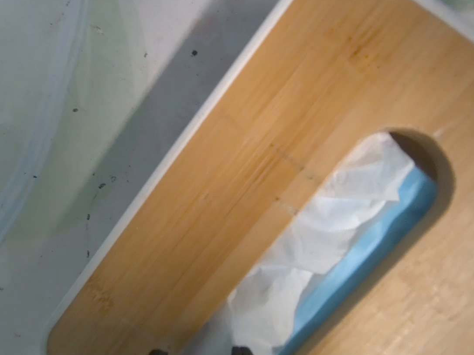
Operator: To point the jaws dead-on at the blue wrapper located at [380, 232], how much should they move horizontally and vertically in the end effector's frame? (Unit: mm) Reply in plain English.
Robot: The in-plane displacement from the gripper axis to the blue wrapper located at [380, 232] amounts to 56 millimetres to the right and 35 millimetres up.
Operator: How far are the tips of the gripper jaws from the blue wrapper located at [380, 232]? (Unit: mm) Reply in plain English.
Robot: From the end effector fingertips to the blue wrapper located at [380, 232] it is 67 millimetres.
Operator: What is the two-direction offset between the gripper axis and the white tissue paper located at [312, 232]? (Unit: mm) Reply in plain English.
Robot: The alignment correction needed for the white tissue paper located at [312, 232] in the gripper frame is 36 millimetres to the right and 34 millimetres up.
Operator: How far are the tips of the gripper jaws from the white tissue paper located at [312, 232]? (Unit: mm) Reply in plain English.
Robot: From the end effector fingertips to the white tissue paper located at [312, 232] it is 51 millimetres.
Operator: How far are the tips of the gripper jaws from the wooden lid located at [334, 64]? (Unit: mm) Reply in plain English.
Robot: From the end effector fingertips to the wooden lid located at [334, 64] it is 96 millimetres.
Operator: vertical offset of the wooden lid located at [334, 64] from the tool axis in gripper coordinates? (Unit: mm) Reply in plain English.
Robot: The up/down offset of the wooden lid located at [334, 64] from the tool axis, in the end effector's frame, is 79 millimetres up.
